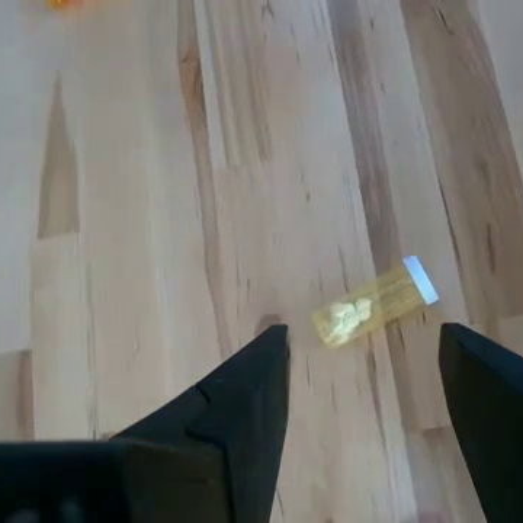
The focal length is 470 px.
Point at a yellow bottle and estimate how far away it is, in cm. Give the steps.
Position in the image: (372, 302)
Opposite edges: (317, 331), (428, 275)
Size in the image = √((428 − 317)² + (331 − 275)²) = 124 px
True size ≈ 6.8 cm
Distance from the camera = focal length × true size / size in the image = 470 × 6.8 / 124 = 25.8 cm
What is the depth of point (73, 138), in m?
0.310
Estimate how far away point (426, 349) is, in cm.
24.8
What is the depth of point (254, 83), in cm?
29.4
